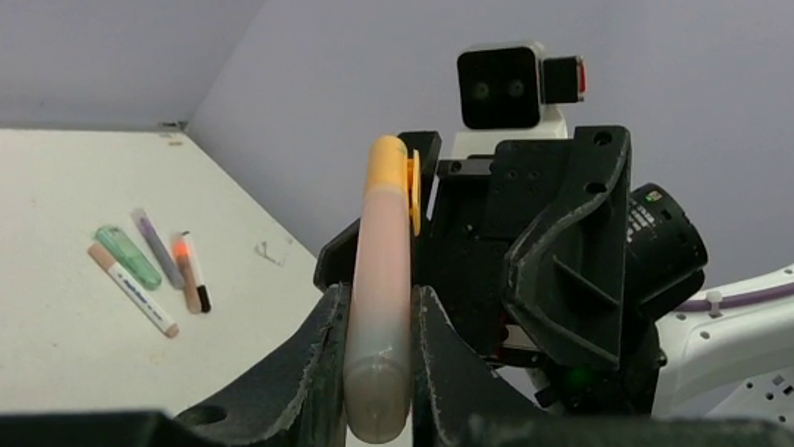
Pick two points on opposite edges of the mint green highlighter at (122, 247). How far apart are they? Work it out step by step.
True size ≈ 8.4 cm
Opposite edges: (102, 227), (159, 285)
Apparent size = √((159 - 102)² + (285 - 227)²) = 81 px
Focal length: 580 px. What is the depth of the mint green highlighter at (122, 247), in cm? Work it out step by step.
Depth = focal length · true size / apparent size = 580 · 8.4 / 81 = 60.1 cm
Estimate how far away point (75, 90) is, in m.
0.717
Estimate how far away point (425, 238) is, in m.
0.261
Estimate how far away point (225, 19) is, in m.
0.854
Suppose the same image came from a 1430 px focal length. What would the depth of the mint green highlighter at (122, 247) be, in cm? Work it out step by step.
Depth = focal length · true size / apparent size = 1430 · 8.4 / 81 = 148.3 cm
